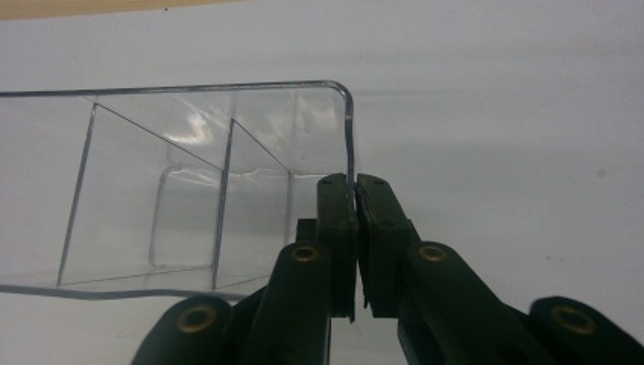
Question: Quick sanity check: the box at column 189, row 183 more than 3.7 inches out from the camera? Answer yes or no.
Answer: yes

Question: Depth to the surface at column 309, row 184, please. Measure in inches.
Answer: 7.4

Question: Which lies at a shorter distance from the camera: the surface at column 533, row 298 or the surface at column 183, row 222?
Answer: surface at column 533, row 298

